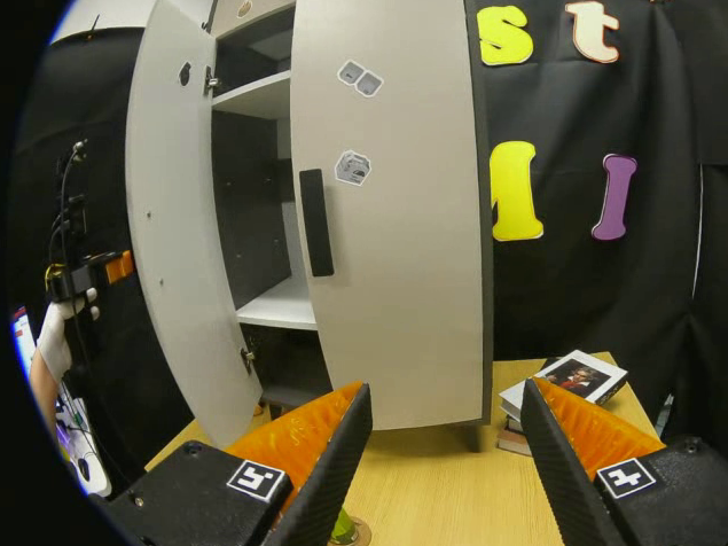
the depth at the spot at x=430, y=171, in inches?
around 16.5 inches

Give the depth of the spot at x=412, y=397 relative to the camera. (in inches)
around 21.1 inches

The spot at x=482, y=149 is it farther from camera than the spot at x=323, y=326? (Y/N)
N

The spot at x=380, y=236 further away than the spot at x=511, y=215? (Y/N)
N

